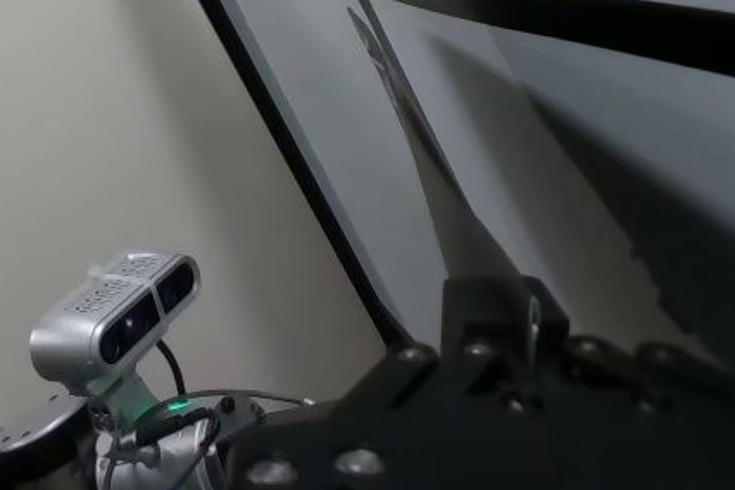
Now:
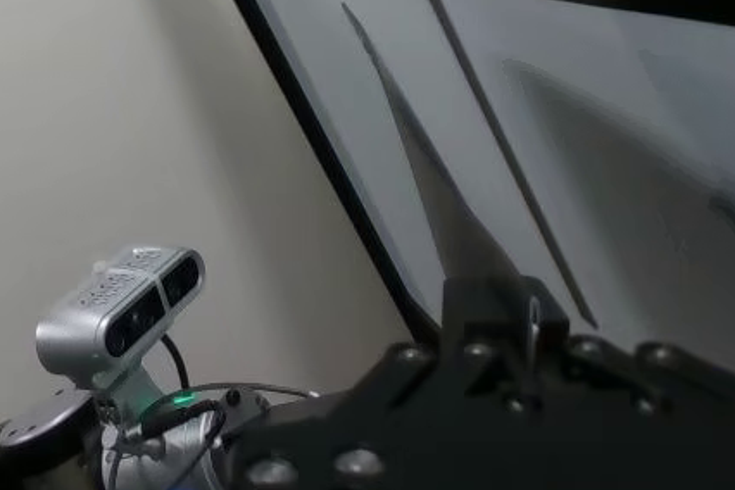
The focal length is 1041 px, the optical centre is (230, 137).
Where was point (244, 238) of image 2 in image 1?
[219, 245]
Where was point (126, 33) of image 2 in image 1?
[102, 43]
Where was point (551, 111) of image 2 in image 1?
[472, 121]
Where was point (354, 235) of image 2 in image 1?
[327, 241]
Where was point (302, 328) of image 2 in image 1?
[277, 333]
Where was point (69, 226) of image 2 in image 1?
[46, 234]
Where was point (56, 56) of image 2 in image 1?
[32, 66]
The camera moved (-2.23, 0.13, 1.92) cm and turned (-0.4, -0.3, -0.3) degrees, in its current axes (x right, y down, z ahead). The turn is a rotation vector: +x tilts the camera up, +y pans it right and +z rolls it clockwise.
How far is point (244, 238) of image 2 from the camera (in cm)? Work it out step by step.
Same point in image 1: (219, 245)
Lens distortion: small
Corrected for the turn = (219, 245) rotated by (0.4, 0.3, 0.3) degrees = (224, 238)
Parallax in x = 224 - 244 = -20 px
Pixels from centre = 224 - 230 = -6 px
Depth = (focal length * move right - pixels from centre * move ahead) / parallax = (1041 * (-2.23) - (-6) * 1.92) / (-20) = (-2321.43 - (-11.52)) / (-20) = -2309.91 / (-20) = 115.5 cm
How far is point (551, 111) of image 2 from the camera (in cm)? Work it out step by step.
Same point in image 1: (472, 121)
Lens distortion: small
Corrected for the turn = (472, 121) rotated by (0.4, 0.3, 0.3) degrees = (478, 115)
Parallax in x = 478 - 551 = -73 px
Pixels from centre = 478 - 230 = 248 px
Depth = (focal length * move right - pixels from centre * move ahead) / parallax = (1041 * (-2.23) - 248 * 1.92) / (-73) = (-2321.43 - 476.16) / (-73) = -2797.59 / (-73) = 38.3 cm
